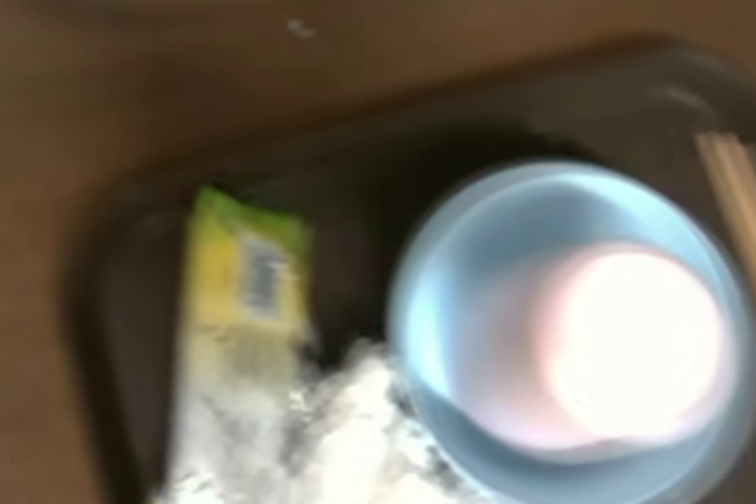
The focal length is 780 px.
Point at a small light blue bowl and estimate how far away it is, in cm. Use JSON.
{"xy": [538, 210], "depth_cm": 27.2}
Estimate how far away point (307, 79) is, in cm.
33.0
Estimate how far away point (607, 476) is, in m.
0.259
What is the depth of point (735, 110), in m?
0.323
